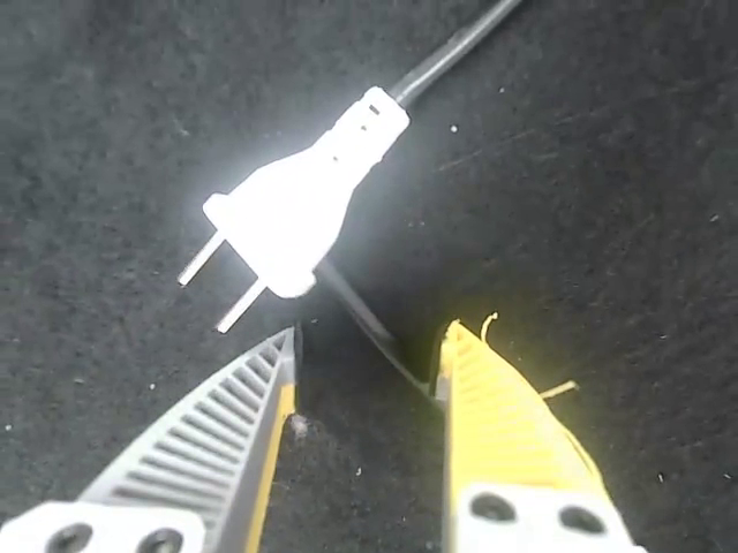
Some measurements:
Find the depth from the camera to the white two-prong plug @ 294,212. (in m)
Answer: about 0.099 meters
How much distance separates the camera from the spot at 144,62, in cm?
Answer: about 9.7 centimeters
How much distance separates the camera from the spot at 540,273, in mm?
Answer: about 117 millimeters
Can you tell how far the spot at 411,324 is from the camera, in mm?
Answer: about 120 millimeters
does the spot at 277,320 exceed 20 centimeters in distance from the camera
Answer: no
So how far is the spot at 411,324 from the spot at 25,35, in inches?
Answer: about 3.7 inches
